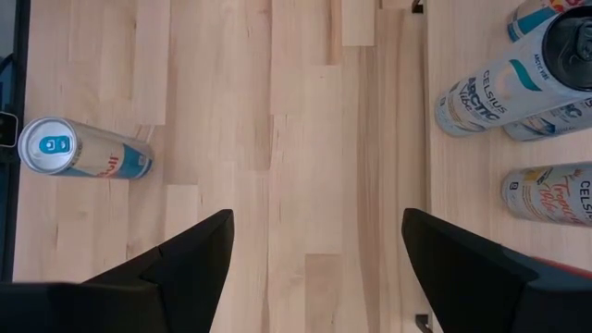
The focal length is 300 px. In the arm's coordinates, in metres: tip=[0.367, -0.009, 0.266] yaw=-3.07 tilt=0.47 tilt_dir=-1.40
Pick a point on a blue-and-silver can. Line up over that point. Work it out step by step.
Blue-and-silver can: at (519, 23)
Going straight down, the gripper lands at: (312, 207)
Gap right in the picture ~ 0.221 m
Gap up in the picture ~ 0.197 m
Picture right, in the arm's axes = (cos(yaw), sin(yaw)) = (cos(-3.07), sin(-3.07)) = (-0.997, -0.072)
Picture up, in the arm's axes = (-sin(yaw), cos(yaw)) = (0.072, -0.997)
Move = gap right * picture right + gap up * picture up = 0.221 * (-0.997, -0.072) + 0.197 * (0.072, -0.997) = (-0.206, -0.212) m
Target = tip + move = (0.367, -0.009) + (-0.206, -0.212) = (0.161, -0.221) m
Distance to move = sqrt((-0.206)**2 + (-0.212)**2) = 0.296 m
Lined up before moving (within 0.02 m)? 0.296 >= 0.02, so no
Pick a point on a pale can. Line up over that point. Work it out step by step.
Pale can: at (546, 191)
Going straight down, the gripper lands at: (312, 207)
Gap right in the picture ~ 0.208 m
Gap up in the picture ~ 0.017 m
Picture right, in the arm's axes = (cos(yaw), sin(yaw)) = (cos(-3.07), sin(-3.07)) = (-0.997, -0.072)
Picture up, in the arm's axes = (-sin(yaw), cos(yaw)) = (0.072, -0.997)
Move = gap right * picture right + gap up * picture up = 0.208 * (-0.997, -0.072) + 0.017 * (0.072, -0.997) = (-0.206, -0.032) m
Target = tip + move = (0.367, -0.009) + (-0.206, -0.032) = (0.161, -0.041) m
Distance to move = sqrt((-0.206)**2 + (-0.032)**2) = 0.208 m
Lined up before moving (within 0.02 m)? 0.208 >= 0.02, so no
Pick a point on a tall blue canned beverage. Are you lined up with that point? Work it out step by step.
Tall blue canned beverage: at (67, 148)
Going straight down, the gripper lands at: (312, 207)
Gap right in the picture ~ -0.212 m
Gap up in the picture ~ 0.051 m
Picture right, in the arm's axes = (cos(yaw), sin(yaw)) = (cos(-3.07), sin(-3.07)) = (-0.997, -0.072)
Picture up, in the arm's axes = (-sin(yaw), cos(yaw)) = (0.072, -0.997)
Move = gap right * picture right + gap up * picture up = -0.212 * (-0.997, -0.072) + 0.051 * (0.072, -0.997) = (0.215, -0.036) m
Target = tip + move = (0.367, -0.009) + (0.215, -0.036) = (0.582, -0.045) m
Distance to move = sqrt(0.215**2 + (-0.036)**2) = 0.218 m
Lined up (within 0.02 m)? 0.218 >= 0.02, so no
